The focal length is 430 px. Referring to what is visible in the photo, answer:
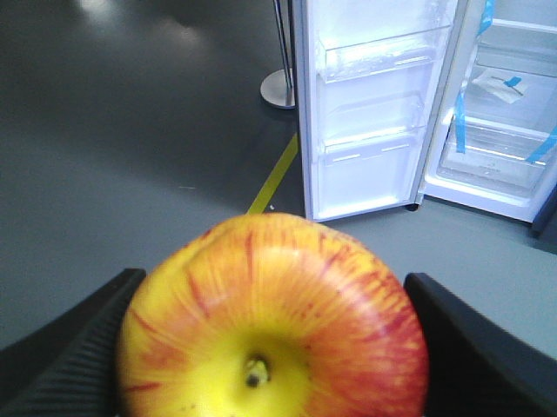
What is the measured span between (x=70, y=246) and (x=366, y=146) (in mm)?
1122

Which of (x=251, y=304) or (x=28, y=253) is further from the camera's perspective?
(x=28, y=253)

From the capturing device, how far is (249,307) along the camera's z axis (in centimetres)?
8.7

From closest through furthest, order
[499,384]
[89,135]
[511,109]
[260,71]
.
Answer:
1. [499,384]
2. [511,109]
3. [89,135]
4. [260,71]

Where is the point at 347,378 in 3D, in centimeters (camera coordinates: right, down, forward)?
(1.4, 3.6, 8.4)

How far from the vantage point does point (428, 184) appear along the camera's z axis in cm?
147.8

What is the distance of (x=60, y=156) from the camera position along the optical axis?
1893 mm

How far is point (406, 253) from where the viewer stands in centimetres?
140.7

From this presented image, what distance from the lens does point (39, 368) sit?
71 millimetres

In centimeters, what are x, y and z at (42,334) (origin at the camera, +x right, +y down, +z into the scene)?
(-4.6, 2.7, 8.4)

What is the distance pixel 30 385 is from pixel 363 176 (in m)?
1.289

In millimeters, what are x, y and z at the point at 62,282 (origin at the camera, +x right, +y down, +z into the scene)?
(-734, 301, 1483)

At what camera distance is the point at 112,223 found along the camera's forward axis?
1.620m

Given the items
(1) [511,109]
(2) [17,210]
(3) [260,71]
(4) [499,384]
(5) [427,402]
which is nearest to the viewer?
(4) [499,384]

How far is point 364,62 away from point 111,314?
90.1 cm

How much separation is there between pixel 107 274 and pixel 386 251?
37.35 inches

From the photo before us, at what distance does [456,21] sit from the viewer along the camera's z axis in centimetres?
94.5

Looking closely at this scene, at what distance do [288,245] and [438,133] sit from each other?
129.9 cm

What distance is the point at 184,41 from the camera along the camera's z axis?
2380mm

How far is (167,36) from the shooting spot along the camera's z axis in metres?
2.438

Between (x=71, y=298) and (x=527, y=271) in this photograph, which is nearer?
(x=527, y=271)

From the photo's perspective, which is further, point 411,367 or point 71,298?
point 71,298

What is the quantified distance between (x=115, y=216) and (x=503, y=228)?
4.519 feet
